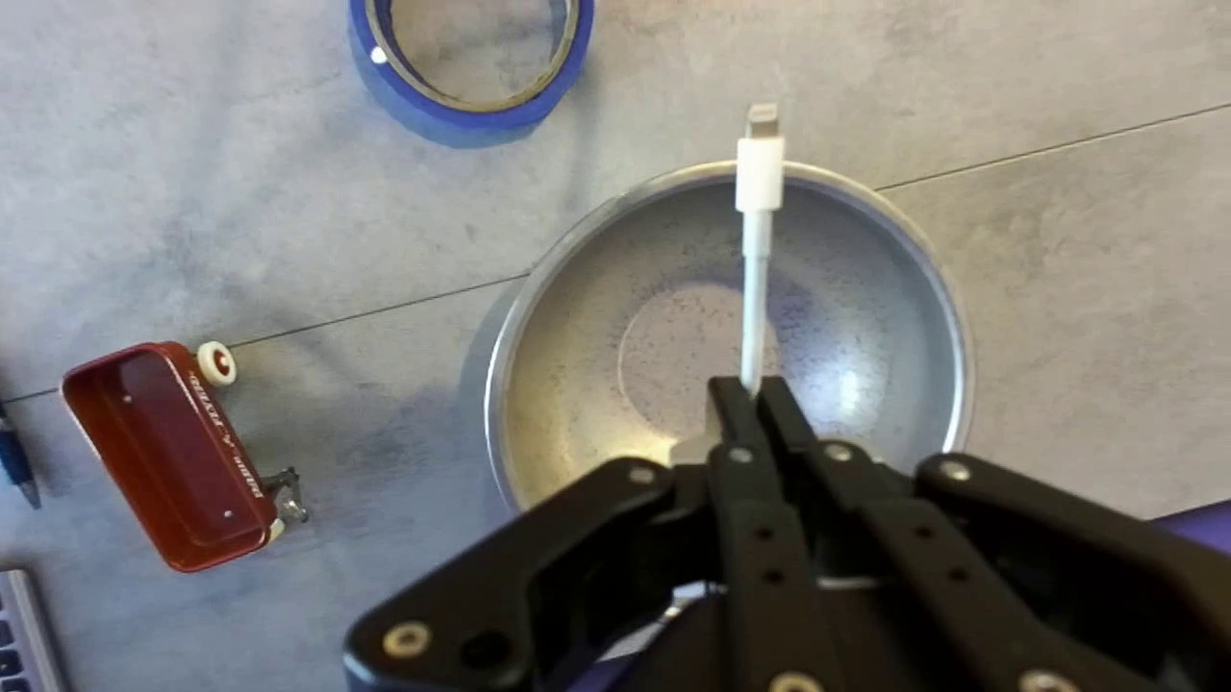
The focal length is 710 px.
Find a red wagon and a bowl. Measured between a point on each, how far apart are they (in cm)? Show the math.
Red wagon: pixel (212, 510), depth ≈ 32.7 cm
Bowl: pixel (617, 337), depth ≈ 34.8 cm
Offset across the image ≈ 20.4 cm
Depth offset = 34.8 - 32.7 = 2.1 cm
Straight-line distance = √(offset across the image² + depth offset²) = √(20.4² + 2.1²) = 20.5 cm
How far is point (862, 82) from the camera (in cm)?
33.1
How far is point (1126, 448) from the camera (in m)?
0.40
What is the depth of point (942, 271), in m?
0.28
